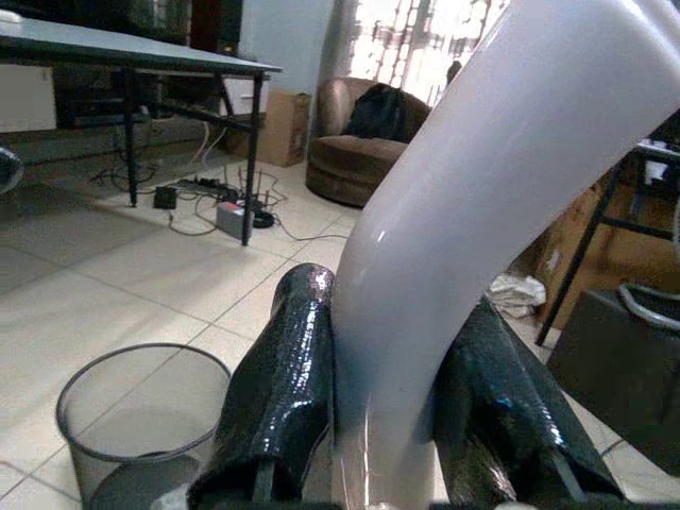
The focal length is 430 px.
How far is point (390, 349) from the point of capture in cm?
6.4

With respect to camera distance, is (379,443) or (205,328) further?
(205,328)

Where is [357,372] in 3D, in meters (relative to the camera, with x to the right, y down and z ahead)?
(0.003, 0.019, 0.068)

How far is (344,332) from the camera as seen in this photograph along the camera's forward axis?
0.068 meters

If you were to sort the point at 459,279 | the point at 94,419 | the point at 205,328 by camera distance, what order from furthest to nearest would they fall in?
the point at 205,328, the point at 94,419, the point at 459,279

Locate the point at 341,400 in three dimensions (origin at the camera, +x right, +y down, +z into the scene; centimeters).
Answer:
(0.0, 2.4, 7.1)

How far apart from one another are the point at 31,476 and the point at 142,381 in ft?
0.858

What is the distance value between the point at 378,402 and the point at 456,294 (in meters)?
0.022

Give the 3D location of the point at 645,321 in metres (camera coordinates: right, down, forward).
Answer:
(0.698, 0.155, 0.975)

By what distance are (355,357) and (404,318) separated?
0.036 ft

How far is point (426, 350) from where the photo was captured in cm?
6.4

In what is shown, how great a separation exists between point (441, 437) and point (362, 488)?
21 mm

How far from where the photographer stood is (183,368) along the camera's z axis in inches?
28.39

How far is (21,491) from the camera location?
2.346 feet

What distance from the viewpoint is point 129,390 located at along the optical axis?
0.704 m

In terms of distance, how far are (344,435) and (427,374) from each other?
19 mm

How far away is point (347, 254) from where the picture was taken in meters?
0.071

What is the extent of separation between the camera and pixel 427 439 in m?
0.072

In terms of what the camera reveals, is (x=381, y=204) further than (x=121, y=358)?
No

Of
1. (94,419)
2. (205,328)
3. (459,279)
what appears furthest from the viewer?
(205,328)

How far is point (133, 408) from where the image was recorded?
2.370ft

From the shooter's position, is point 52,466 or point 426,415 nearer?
point 426,415
